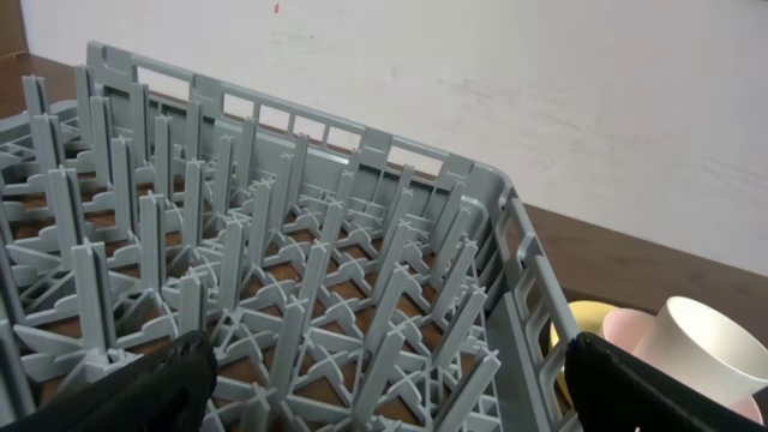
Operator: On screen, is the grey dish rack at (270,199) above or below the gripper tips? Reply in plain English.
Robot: The grey dish rack at (270,199) appears above the gripper tips in the photo.
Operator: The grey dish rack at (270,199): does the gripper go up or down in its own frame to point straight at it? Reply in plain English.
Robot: The gripper should go down.
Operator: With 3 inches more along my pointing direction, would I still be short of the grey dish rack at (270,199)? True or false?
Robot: true
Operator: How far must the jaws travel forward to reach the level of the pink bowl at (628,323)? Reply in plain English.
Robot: 8.6 inches forward.
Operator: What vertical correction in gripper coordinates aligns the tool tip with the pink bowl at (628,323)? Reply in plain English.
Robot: It's 7.2 inches down in the gripper's frame.
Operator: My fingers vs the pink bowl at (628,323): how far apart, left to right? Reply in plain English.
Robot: About 9.2 inches to the right, I think.
